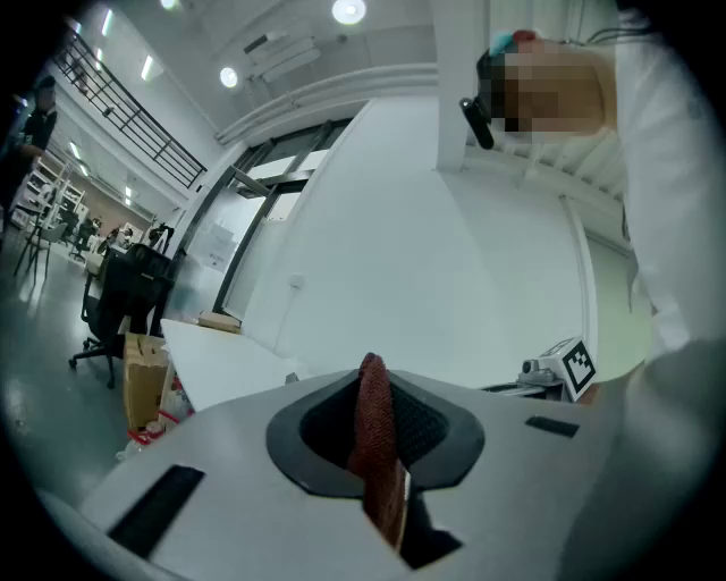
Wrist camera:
Q: Measured from the camera, is the spot at x=275, y=141 farther than the spot at x=396, y=198? Format: JSON
A: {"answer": true}
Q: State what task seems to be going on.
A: Handling a reddish-brown, cloth-like item with a gripper
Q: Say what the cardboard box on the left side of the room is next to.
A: The cardboard box is next to a black office chair.
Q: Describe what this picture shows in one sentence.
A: A fisheye view from a gripper holding a reddish-brown, cloth-like item in a bright white room, with a person in a light top at the right and an office area with a black chair at the left.
Q: I'd like the distance from the camera to the point at x=371, y=427. (Unit: cm) Roughly is fine. Format: JSON
A: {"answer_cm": 7}
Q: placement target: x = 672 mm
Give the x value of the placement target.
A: 672 mm
